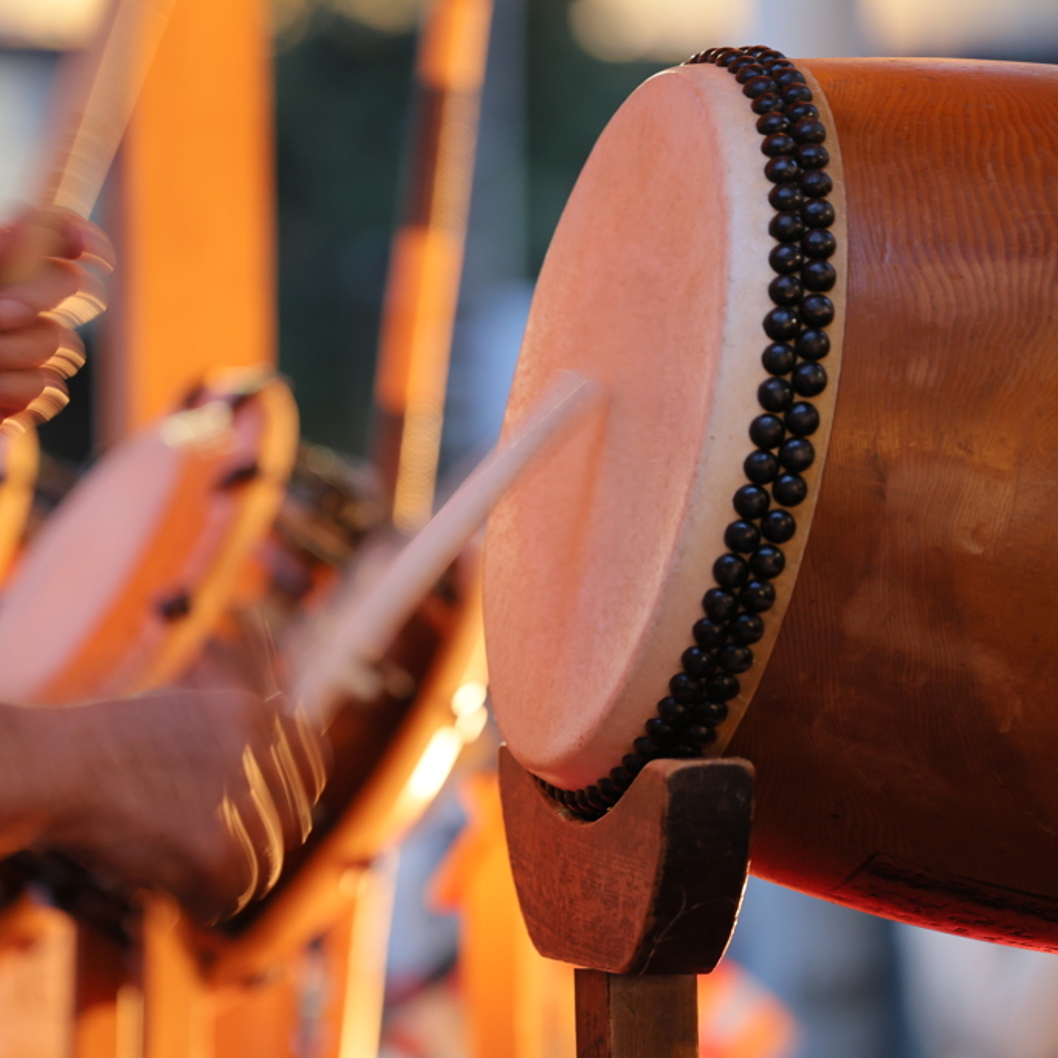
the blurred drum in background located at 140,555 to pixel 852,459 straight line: 30.0 inches
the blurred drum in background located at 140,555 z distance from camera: 63.6 inches
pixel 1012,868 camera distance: 38.2 inches
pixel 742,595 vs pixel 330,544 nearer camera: pixel 742,595
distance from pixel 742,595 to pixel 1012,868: 6.8 inches
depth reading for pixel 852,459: 37.1 inches
